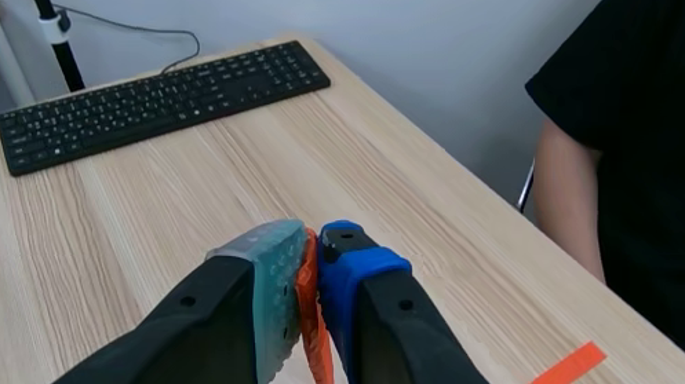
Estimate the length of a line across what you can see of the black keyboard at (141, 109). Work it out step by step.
True span ≈ 41.9 cm
Opposite edges: (3, 146), (316, 63)
Span in pixels = √((316 - 3)² + (146 - 63)²) = 324 px
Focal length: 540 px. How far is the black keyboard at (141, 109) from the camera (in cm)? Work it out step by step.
Distance = focal length × true span / span in pixels = 540 × 41.9 / 324 = 69.8 cm
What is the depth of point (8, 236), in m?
0.565
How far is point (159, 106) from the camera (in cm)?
70.8
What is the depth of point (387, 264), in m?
0.102
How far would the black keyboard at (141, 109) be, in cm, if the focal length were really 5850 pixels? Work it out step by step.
Distance = focal length × true span / span in pixels = 5850 × 41.9 / 324 = 756.5 cm
